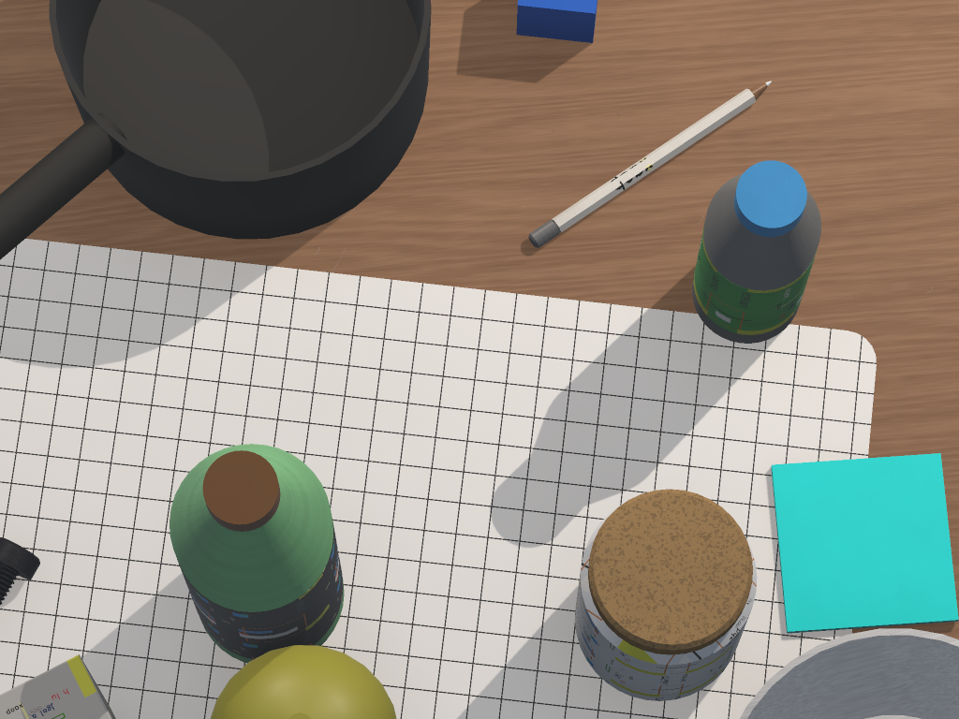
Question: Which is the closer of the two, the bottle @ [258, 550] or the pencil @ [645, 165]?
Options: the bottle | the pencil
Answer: the bottle

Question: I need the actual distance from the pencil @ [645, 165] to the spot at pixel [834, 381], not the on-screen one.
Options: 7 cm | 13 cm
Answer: 13 cm

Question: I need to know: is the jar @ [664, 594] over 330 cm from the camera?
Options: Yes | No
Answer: No

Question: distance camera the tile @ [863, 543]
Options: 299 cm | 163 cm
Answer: 163 cm

